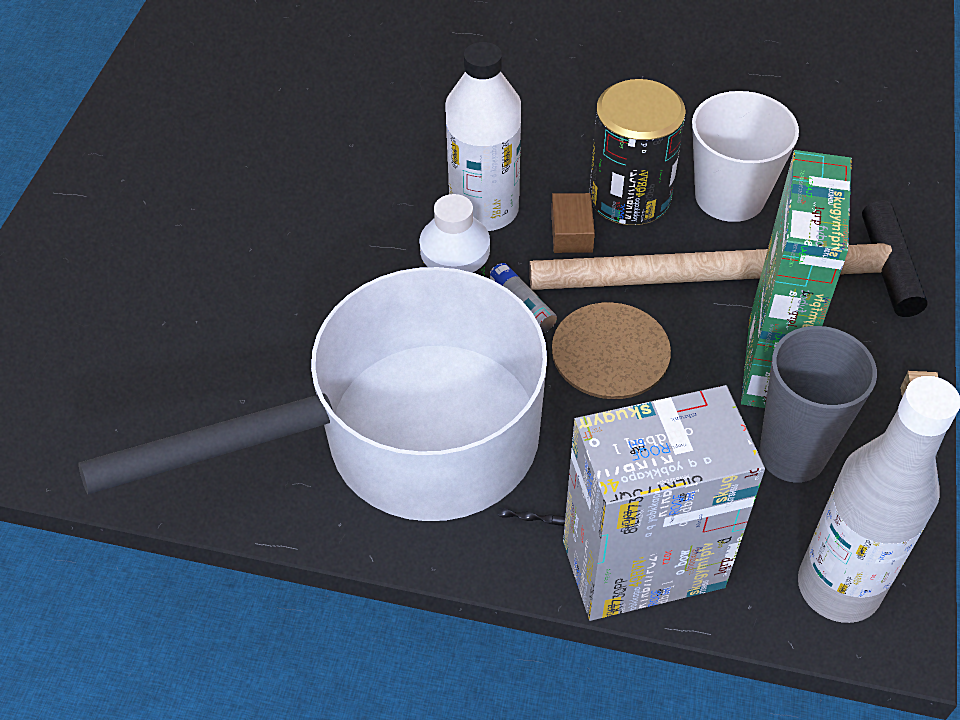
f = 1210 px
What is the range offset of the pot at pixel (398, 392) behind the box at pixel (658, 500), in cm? 23.2 cm.
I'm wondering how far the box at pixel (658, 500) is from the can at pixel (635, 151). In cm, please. 37.4 cm.
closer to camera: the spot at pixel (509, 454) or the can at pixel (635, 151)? The spot at pixel (509, 454).
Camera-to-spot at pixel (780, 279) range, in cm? 84.1 cm.
